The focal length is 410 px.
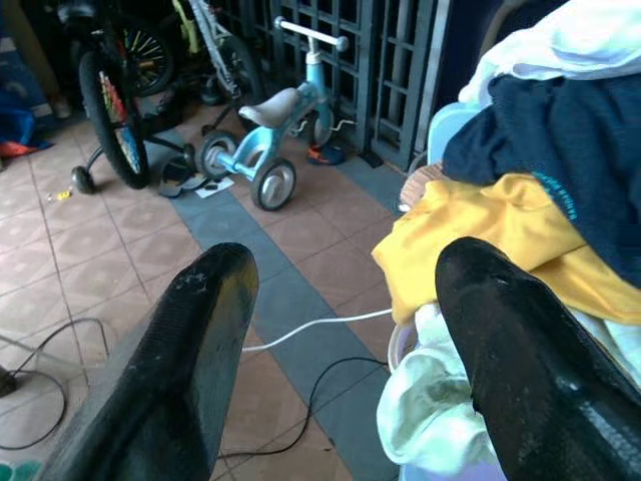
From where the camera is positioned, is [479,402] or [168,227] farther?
[168,227]

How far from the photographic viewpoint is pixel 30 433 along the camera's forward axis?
2.741 ft

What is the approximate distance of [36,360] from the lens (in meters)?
0.931

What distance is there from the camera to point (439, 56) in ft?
3.958

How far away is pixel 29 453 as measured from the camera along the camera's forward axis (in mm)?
811

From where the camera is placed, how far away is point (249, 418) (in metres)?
0.843

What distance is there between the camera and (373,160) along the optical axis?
1373mm

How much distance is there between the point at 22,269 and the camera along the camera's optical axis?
3.618ft

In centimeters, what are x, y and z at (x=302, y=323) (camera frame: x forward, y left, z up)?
(97.5, 5.0, -20.4)

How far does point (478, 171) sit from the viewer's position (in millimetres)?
280

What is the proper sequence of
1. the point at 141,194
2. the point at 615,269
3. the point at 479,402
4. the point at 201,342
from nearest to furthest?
the point at 201,342 → the point at 479,402 → the point at 615,269 → the point at 141,194

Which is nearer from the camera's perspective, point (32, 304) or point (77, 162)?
point (32, 304)

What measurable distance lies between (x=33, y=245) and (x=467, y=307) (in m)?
1.384

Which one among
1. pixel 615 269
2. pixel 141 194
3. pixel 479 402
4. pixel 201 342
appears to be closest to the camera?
pixel 201 342

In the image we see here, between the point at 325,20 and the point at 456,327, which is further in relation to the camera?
the point at 325,20

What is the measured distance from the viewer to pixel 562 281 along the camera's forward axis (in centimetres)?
22.4

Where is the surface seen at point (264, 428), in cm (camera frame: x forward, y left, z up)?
(83.2, 12.2, -39.3)

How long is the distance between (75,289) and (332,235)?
69.6 centimetres

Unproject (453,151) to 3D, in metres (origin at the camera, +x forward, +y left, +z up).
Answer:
(0.295, -0.094, 0.063)

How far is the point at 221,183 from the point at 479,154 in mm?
1136

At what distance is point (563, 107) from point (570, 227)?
0.070 m

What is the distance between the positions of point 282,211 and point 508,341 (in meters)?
1.167

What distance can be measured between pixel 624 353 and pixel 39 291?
1238 mm
